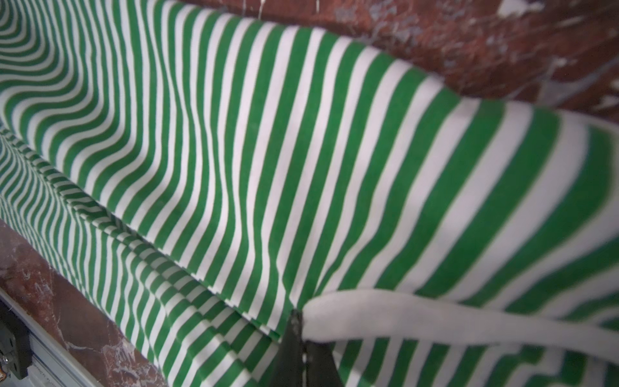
Question: Camera-to-point [229, 201] range?
Answer: 4.0in

Question: Say the depth of point [198, 140].
Answer: 4.0in

Question: How far away from the viewer does point [236, 293] sit?
Answer: 4.3in

